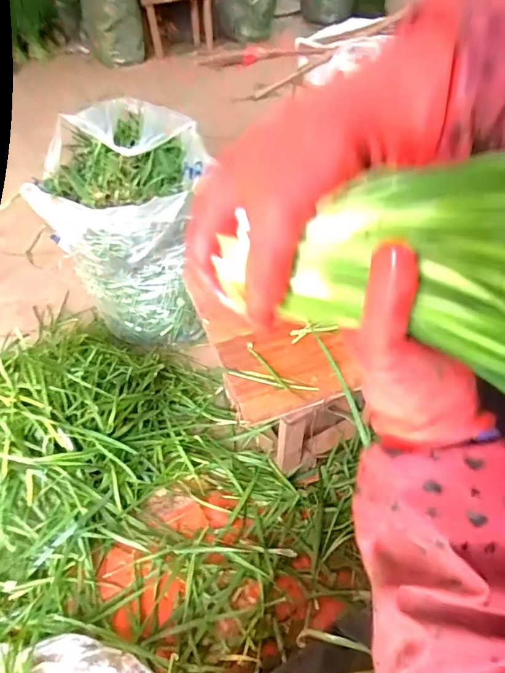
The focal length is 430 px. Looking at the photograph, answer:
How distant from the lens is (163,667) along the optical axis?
64.5 centimetres

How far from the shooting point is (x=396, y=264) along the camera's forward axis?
0.677ft

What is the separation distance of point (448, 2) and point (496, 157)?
75 millimetres

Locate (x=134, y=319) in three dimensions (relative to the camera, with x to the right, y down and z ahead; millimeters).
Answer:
(-312, -45, 1142)

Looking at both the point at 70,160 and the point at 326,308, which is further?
the point at 70,160

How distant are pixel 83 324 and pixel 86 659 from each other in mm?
855

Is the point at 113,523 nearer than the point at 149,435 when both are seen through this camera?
Yes

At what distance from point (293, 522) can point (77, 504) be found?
0.400 meters

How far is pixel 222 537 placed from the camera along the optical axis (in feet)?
2.585

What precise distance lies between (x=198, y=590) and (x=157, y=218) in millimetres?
731

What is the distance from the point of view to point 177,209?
952mm

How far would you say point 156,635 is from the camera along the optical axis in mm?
691

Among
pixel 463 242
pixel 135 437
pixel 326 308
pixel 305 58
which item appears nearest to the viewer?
pixel 463 242

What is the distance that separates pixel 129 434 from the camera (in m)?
0.887

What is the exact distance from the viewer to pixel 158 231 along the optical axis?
97.1cm

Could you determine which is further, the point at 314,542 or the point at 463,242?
the point at 314,542

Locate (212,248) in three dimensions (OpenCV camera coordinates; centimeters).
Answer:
(-2.1, -4.7, 22.9)

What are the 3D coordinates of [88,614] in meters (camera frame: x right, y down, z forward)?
(-0.273, 0.465, 0.724)

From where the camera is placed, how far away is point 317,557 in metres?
0.761

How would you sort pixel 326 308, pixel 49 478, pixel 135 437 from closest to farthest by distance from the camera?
pixel 326 308 → pixel 49 478 → pixel 135 437

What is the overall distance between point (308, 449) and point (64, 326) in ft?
2.596

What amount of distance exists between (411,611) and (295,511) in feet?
2.133

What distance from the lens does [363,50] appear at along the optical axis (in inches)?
44.10
